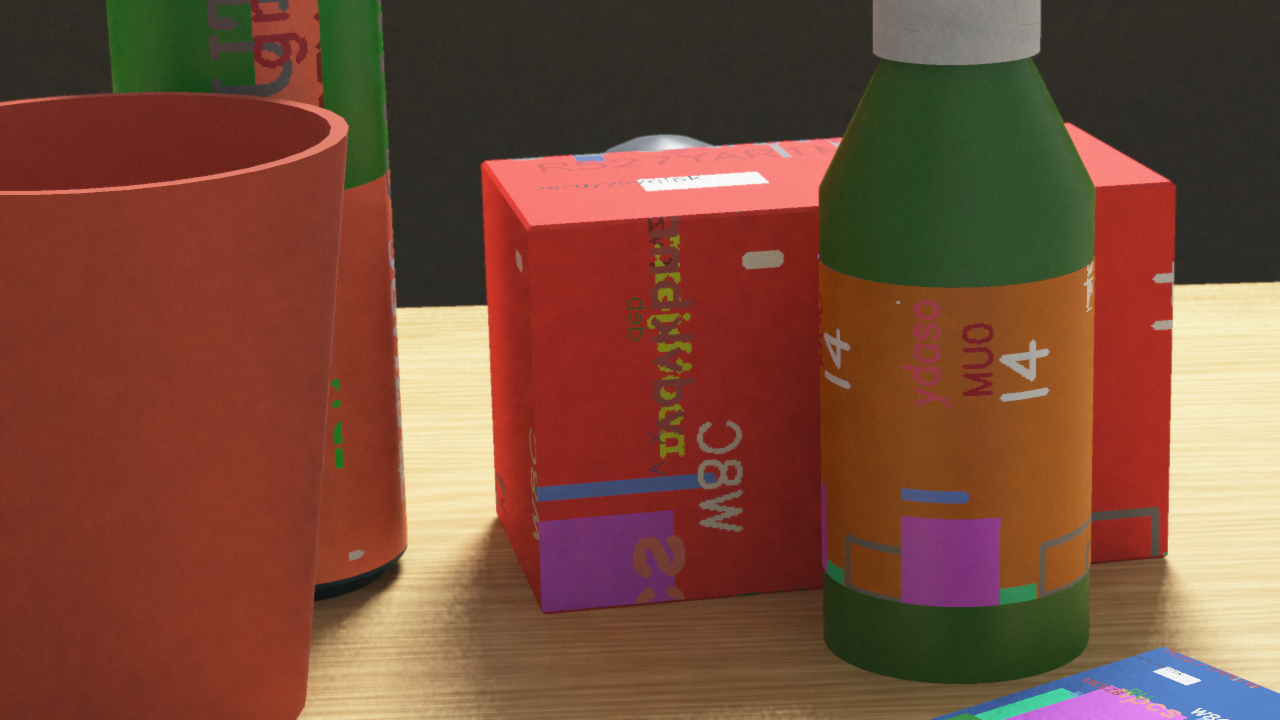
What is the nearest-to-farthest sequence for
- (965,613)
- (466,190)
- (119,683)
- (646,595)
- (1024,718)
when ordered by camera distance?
1. (1024,718)
2. (119,683)
3. (965,613)
4. (646,595)
5. (466,190)

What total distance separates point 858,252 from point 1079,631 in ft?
0.279

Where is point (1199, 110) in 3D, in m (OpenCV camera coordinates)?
(0.192, -0.086, 1.031)

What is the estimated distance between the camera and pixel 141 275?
484 millimetres

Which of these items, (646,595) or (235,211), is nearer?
(235,211)

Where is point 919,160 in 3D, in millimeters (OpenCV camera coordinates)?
(49, -35, 527)

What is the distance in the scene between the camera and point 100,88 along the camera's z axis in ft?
3.362

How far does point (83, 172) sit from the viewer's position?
0.559m

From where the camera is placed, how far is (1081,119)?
1.032 metres

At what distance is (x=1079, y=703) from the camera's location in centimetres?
46.5

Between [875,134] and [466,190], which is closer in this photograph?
[875,134]

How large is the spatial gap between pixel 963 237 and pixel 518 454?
4.73 inches

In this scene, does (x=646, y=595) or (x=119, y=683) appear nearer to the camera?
(x=119, y=683)

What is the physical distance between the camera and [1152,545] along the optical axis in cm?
60.8

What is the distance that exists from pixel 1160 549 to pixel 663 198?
12.5cm

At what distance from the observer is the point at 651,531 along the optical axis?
0.587 m

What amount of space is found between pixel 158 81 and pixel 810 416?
14.1cm

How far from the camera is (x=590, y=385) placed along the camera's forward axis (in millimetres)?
577

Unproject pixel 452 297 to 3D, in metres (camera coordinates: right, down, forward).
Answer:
(-0.065, -0.022, 1.046)

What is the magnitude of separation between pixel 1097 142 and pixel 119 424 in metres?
0.232

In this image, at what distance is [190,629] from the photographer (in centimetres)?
51.1

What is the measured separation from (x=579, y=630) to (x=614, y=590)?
0.044 ft

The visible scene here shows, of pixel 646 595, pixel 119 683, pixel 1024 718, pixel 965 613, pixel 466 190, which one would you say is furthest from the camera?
pixel 466 190
